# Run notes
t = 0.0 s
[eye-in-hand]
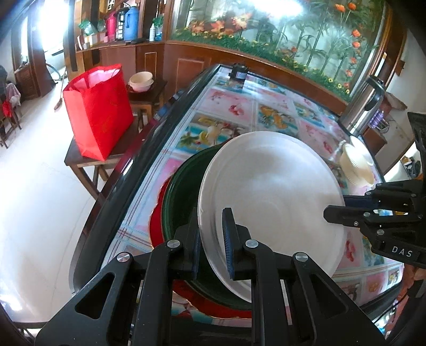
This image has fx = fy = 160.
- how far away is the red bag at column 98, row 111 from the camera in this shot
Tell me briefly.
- I'd say 39.7 centimetres.
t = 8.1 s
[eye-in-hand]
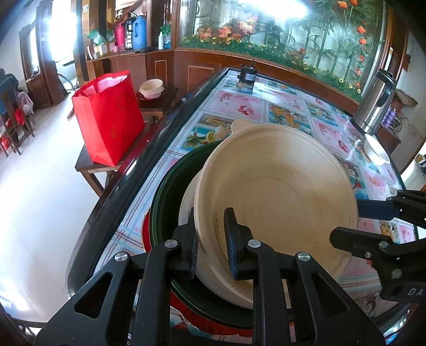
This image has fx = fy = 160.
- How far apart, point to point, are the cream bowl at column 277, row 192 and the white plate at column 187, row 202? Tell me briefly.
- The distance is about 8.3 centimetres.
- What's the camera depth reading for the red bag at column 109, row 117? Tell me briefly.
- Estimated at 42.7 centimetres.
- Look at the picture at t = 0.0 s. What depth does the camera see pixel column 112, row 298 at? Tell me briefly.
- Pixel column 112, row 298 sits about 4.0 centimetres away.
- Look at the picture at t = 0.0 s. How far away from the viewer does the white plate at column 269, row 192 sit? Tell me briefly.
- 16.3 centimetres or so.
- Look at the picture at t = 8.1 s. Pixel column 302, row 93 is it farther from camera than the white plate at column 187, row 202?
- yes
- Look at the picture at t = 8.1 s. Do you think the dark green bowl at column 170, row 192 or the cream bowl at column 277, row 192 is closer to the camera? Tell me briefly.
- That's the dark green bowl.
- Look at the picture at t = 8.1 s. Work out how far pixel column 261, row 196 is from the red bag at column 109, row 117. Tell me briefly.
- Best guess: 50.7 centimetres.
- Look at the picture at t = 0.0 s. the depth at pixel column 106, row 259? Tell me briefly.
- It's roughly 14.8 centimetres from the lens.
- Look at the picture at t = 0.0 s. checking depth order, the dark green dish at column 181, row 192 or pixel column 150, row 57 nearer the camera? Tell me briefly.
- The dark green dish at column 181, row 192 is in front.
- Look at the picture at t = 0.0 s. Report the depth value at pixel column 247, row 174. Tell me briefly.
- 15.4 centimetres.
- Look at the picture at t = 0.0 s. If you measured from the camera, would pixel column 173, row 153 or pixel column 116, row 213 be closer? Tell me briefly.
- Pixel column 116, row 213, by the look of it.
